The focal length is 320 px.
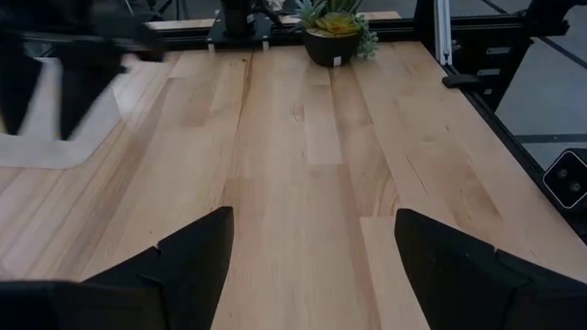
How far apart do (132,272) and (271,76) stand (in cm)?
52.2

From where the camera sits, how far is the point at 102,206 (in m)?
0.34

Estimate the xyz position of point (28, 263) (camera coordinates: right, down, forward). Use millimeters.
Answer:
(-247, 92, 287)

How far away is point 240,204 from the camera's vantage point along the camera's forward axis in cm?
33.7

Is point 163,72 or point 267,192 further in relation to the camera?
point 163,72

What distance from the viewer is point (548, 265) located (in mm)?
274

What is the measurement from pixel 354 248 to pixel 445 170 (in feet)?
0.53

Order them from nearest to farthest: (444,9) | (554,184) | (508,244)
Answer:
(508,244) < (554,184) < (444,9)

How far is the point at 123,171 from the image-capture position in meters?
0.38

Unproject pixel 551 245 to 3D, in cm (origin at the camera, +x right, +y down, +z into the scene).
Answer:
(24.1, 7.5, 29.0)

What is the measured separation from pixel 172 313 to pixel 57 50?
268 mm

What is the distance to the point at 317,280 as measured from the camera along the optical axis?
26.9 centimetres

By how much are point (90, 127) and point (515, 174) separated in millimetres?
525

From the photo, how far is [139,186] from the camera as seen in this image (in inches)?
14.14

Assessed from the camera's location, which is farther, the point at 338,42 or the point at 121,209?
the point at 338,42

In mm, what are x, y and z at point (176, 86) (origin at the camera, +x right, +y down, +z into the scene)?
(-200, -133, 535)

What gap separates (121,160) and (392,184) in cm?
33.2

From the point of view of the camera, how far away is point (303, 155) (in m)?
0.39

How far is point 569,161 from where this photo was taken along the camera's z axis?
30.6 centimetres

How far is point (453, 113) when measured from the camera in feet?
1.50

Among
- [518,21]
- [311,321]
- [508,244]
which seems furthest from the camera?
[518,21]

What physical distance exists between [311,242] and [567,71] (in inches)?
113.19

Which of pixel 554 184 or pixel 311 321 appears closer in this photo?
pixel 311 321
